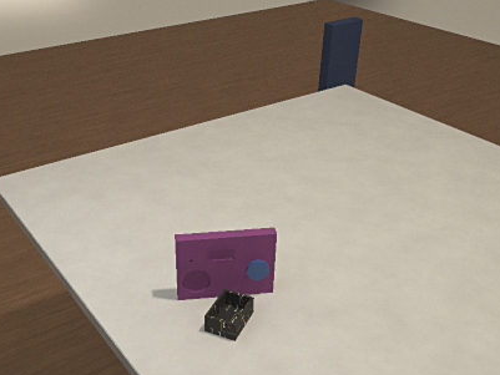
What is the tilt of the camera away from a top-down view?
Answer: 61°.
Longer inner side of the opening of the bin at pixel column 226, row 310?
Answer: 7 centimetres.
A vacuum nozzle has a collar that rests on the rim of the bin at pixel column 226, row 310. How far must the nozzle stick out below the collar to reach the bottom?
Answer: 3 centimetres.
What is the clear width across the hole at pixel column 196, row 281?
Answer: 5 centimetres.
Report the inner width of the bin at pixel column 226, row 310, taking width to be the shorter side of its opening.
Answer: 5 centimetres.
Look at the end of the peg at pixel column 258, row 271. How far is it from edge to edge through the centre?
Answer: 4 centimetres.
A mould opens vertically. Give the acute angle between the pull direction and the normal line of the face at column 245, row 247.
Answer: 90°.
